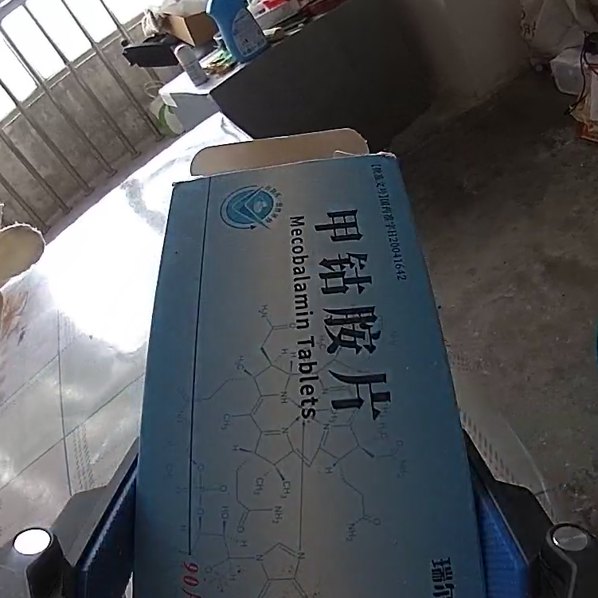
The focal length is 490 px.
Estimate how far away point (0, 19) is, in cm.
159.8
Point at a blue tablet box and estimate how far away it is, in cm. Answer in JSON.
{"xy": [309, 537], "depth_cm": 8.5}
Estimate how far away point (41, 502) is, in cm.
27.4
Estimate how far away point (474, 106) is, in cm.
120.2
